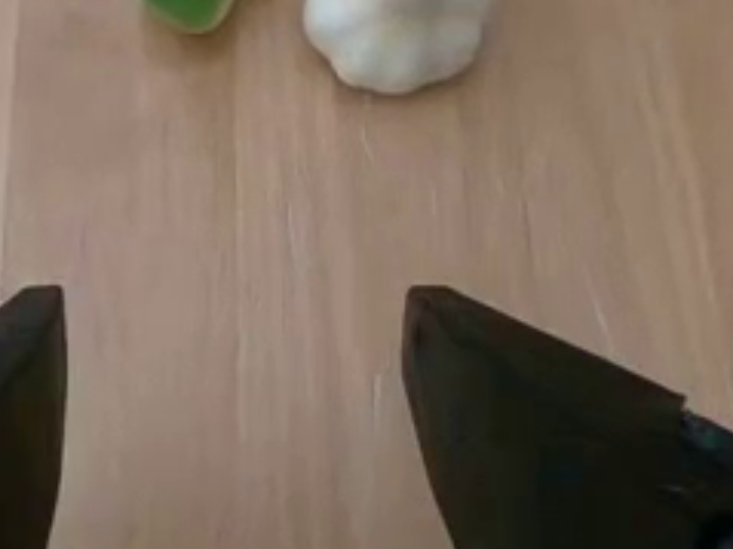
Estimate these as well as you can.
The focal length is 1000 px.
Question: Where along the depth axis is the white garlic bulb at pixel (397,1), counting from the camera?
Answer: 19.2 centimetres

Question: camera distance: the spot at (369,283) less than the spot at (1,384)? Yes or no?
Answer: No

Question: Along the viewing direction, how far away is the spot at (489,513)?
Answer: 9.5 centimetres

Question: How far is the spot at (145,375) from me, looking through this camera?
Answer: 19.0 centimetres

